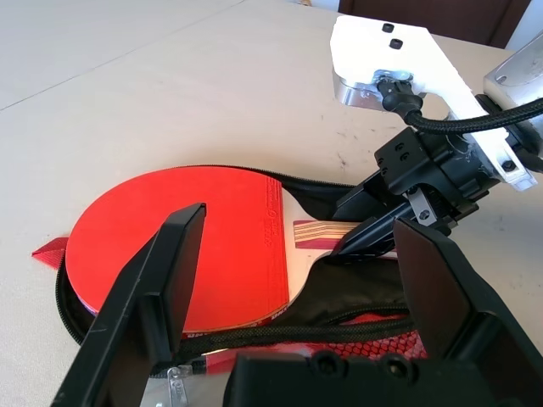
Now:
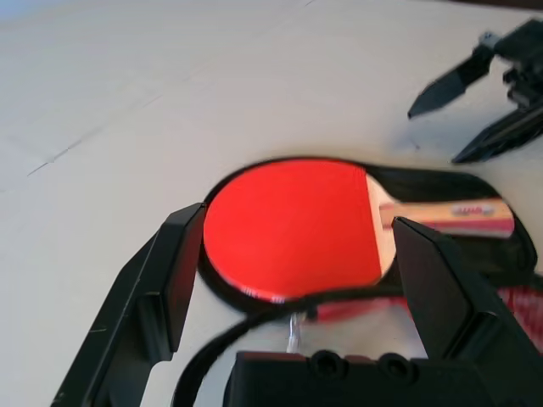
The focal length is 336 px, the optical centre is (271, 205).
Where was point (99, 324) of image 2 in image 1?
on the gripper
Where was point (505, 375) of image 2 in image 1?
on the gripper
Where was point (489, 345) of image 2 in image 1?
on the gripper
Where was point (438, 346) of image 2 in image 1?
on the gripper
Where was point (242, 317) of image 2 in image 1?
hidden
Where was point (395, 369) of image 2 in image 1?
on the gripper
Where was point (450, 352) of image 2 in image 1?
on the gripper
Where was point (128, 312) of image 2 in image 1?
on the gripper
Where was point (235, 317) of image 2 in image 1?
hidden
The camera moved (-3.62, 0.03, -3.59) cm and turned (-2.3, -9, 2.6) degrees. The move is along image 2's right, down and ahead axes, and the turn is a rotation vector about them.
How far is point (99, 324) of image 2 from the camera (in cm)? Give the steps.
In image 1: it moves with the camera, so can't triangulate
Depth ≈ 7.0 cm
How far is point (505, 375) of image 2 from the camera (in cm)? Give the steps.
In image 1: it moves with the camera, so can't triangulate
Depth ≈ 7.2 cm
